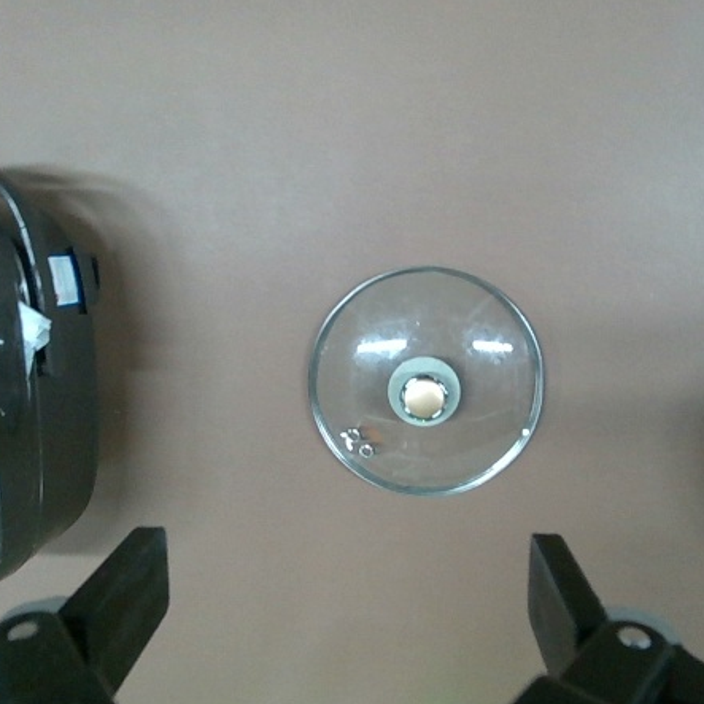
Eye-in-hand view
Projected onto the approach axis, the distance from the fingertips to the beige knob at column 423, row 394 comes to 41.5 cm.
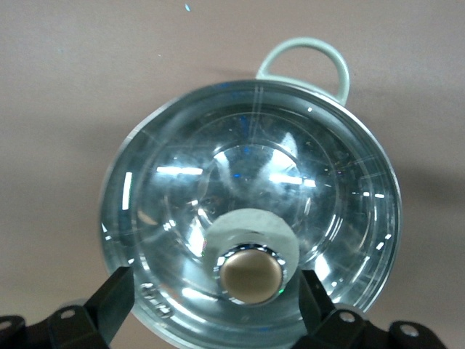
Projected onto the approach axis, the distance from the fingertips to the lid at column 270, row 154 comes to 14.2 cm.
